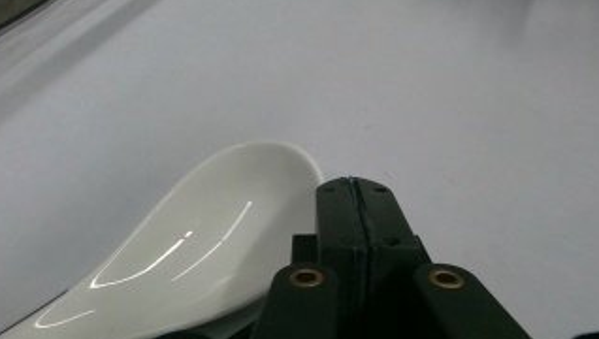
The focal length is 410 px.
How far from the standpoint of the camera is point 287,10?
0.18 m

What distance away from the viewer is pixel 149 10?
171 millimetres

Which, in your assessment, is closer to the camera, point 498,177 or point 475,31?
point 498,177

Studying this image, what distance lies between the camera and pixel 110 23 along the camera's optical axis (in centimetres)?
16.3

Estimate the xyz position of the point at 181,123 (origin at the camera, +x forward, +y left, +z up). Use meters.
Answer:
(0.142, 0.040, 0.016)

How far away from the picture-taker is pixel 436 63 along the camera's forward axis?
0.585 feet

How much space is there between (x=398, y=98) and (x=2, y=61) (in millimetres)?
143

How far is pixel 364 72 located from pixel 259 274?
0.324 ft

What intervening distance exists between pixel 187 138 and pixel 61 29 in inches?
2.74

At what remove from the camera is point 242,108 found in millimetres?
149

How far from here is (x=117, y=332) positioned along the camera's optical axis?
0.09m

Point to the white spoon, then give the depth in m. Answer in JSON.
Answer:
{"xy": [198, 234], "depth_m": 0.111}

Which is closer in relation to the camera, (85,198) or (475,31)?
(85,198)

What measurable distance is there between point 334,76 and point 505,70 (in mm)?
81

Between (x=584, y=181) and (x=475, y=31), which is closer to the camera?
(x=584, y=181)

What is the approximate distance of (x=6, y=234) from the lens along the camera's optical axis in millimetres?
113

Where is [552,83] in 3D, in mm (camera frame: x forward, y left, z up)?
(182, -115, 39)

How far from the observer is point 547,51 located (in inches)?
7.66
